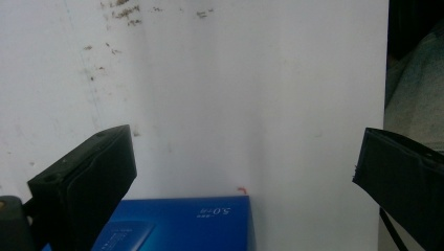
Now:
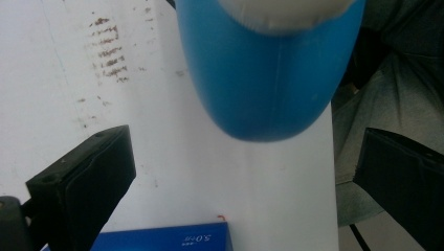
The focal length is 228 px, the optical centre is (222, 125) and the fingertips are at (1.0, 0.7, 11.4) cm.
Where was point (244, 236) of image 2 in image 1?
[267, 213]
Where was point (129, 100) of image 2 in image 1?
[141, 48]
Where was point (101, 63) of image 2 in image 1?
[109, 2]
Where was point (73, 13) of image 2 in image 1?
out of view
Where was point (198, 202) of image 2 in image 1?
[216, 171]
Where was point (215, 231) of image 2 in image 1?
[235, 205]
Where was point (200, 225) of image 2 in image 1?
[218, 197]
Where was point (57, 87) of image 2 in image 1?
[61, 32]
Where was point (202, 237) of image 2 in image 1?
[220, 210]
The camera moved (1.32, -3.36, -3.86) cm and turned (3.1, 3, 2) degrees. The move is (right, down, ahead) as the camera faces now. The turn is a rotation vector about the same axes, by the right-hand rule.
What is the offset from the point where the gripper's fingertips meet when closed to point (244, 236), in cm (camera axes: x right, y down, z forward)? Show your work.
Same point in image 1: (267, 213)
Lens distortion: small
With the camera's turn undone = (267, 213) rotated by (-3.1, -3, -2) degrees = (259, 225)
Shift in x = 259 - 244 = 15 px
Pixels from centre = 259 - 222 = 37 px
Depth = (focal length * move right - pixels from centre * move ahead) / shift = (228 * 1.32 - 37 * (-3.86)) / 15 = (300.96 - (-142.82)) / 15 = 443.78 / 15 = 29.6 cm
Right of the camera = (x - centre x) * depth / focal length = (244 - 222) * 29.6 / 228 = 2.9 cm
Down from the camera = (y - centre y) * depth / focal length = (236 - 125) * 29.6 / 228 = 14.4 cm
Offset = (right, down, depth) - fingertips = (2.9, 14.4, 29.6) - (1.0, 0.7, 11.4) = (1.9, 13.7, 18.2) cm
Would the fingertips close on that exact spot? no
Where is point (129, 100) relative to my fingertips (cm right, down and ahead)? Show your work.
Same point in image 1: (141, 48)
Lens distortion: small
With the camera's turn undone = (141, 48) rotated by (-3.1, -3, -2) degrees = (126, 63)
Shift in y = 63 - 100 = -37 px
Pixels from centre = 63 - 125 = -62 px
Depth = (focal length * move down - pixels from centre * move ahead) / shift = (228 * (-3.36) - (-62) * (-3.86)) / (-37) = (-766.08 - 239.32) / (-37) = -1005.4 / (-37) = 27.2 cm
Right of the camera = (x - centre x) * depth / focal length = (129 - 222) * 27.2 / 228 = -11.1 cm
Down from the camera = (y - centre y) * depth / focal length = (100 - 125) * 27.2 / 228 = -3.0 cm
Offset = (right, down, depth) - fingertips = (-11.1, -3.0, 27.2) - (1.0, 0.7, 11.4) = (-12.1, -3.7, 15.8) cm
Would the fingertips close on that exact spot? no
